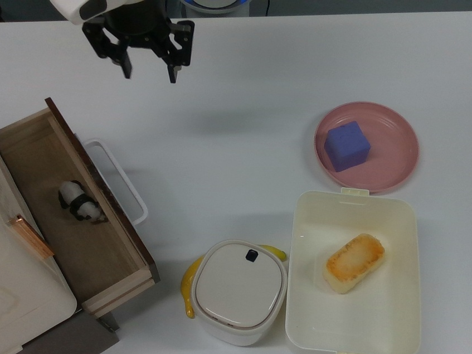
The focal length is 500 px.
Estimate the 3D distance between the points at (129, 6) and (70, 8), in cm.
7.1
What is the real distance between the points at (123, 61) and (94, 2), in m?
0.169
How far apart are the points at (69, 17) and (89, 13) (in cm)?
2.2
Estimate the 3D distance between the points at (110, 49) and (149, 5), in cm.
13.4
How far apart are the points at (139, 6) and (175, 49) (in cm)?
12.2
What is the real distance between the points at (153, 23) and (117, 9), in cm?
4.8
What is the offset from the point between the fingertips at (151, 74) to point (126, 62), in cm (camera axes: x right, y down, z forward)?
-3.0, -1.2, -2.3
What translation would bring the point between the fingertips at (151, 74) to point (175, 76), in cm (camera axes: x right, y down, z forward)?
3.7, 0.6, -1.4
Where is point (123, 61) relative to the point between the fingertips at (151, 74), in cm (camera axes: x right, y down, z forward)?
-3.0, -1.0, -3.5
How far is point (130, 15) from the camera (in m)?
0.565
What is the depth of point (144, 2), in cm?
55.7
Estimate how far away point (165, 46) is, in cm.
65.7
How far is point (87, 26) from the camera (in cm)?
62.4
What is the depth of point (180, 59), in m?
0.664
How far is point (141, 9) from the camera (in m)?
0.562
